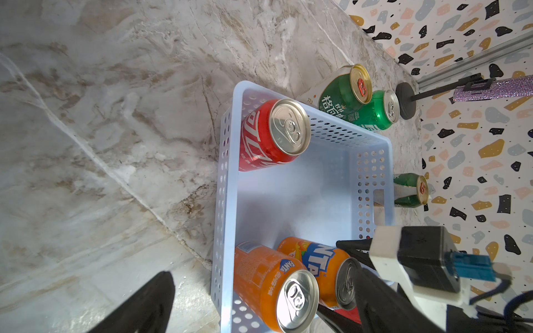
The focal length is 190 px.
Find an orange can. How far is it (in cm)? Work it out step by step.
Position in the image: (274, 283)
Edge pixels: (250, 307), (298, 261)
Size in the image = √((298 − 250)² + (307 − 261)²) = 66 px
Real size ≈ 6.5 cm
Distance from the camera = focal length × real size / size in the image = 190 × 6.5 / 66 = 18.7 cm
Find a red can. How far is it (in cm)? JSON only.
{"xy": [276, 126], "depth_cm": 18.0}
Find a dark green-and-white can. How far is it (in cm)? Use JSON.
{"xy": [411, 193], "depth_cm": 34.7}
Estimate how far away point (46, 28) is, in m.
0.181
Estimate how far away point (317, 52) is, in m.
0.398
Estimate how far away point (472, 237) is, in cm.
59.7
